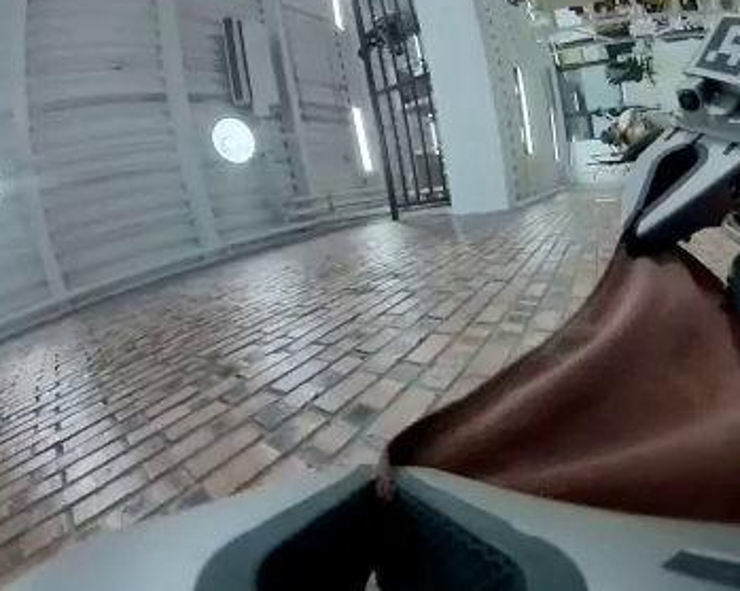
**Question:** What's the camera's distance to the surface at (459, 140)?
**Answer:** 3256 mm.

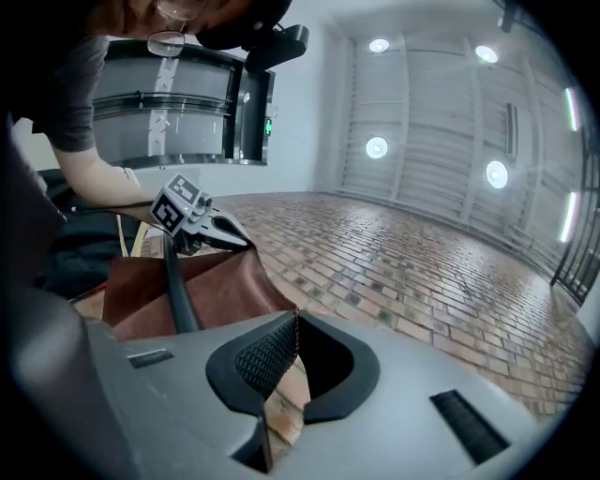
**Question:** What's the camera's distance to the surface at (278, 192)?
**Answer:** 2846 mm.

